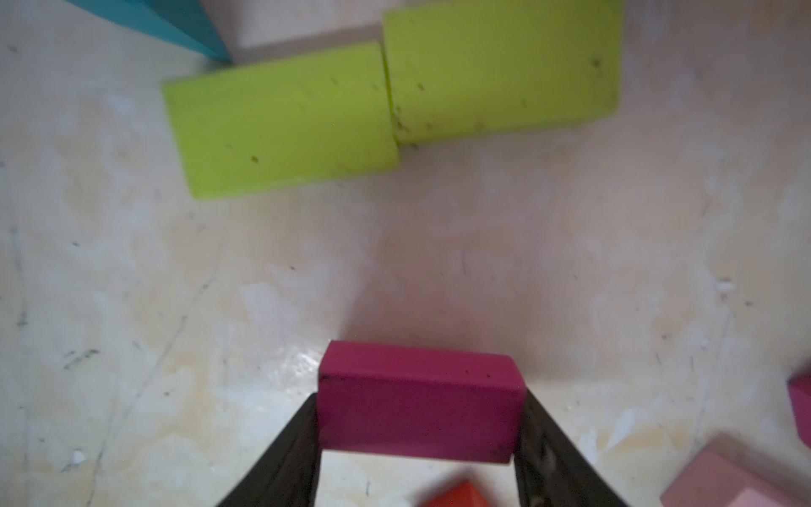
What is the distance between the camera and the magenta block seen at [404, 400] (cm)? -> Approx. 8.3 cm.
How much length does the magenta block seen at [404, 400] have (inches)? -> Approx. 2.4 in.
